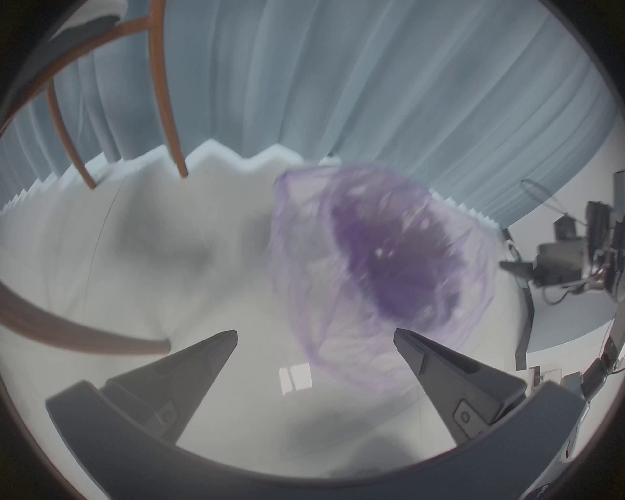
Depth-wise, of the spot at pixel <195, 150> and the spot at pixel <242, 286>, the nearer is the spot at pixel <242, 286>.
In the depth comparison of the spot at pixel <324, 136> and the spot at pixel <201, 240>, the closer one is the spot at pixel <201, 240>.
The spot at pixel <199, 133> is at a depth of 14 inches.
The spot at pixel <256, 229> has a depth from the camera of 15 inches.
